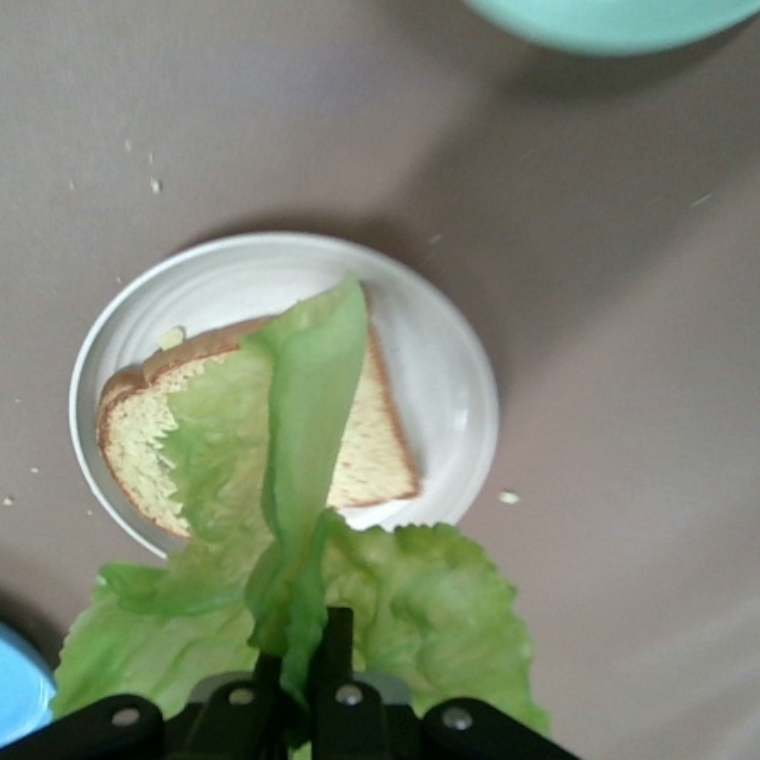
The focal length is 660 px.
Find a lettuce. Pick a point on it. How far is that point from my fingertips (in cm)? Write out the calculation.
Where the fingertips would meet: at (314, 647), depth ~ 16.4 cm
Lettuce: at (305, 442), depth ~ 15.8 cm
Forward = object depth - fingertip depth = 15.8 - 16.4 = -0.6 cm
Right of the fingertips ~ -0.2 cm
Down from the fingertips ~ -5.2 cm
Straight-line distance = sqrt(forward**2 + right**2 + down**2) = sqrt((-0.6)**2 + (-0.2)**2 + (-5.2)**2) = 5.2 cm
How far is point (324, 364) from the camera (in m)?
0.162
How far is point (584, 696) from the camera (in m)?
0.469
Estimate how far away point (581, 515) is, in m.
0.380
